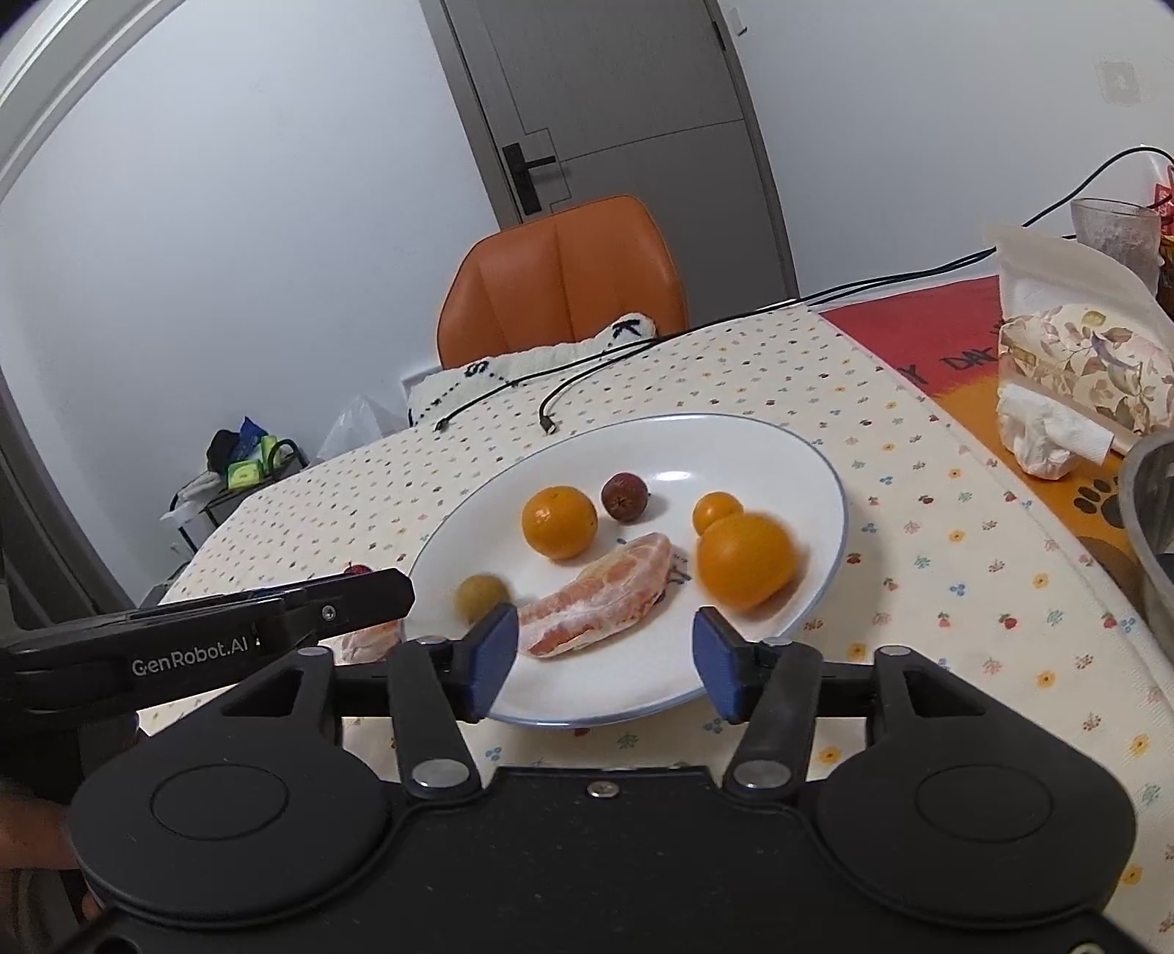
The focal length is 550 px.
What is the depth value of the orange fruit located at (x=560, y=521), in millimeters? 276 mm
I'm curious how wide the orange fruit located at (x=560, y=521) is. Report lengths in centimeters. 3.9 cm
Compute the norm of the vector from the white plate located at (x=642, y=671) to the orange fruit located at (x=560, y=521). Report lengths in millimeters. 93 mm
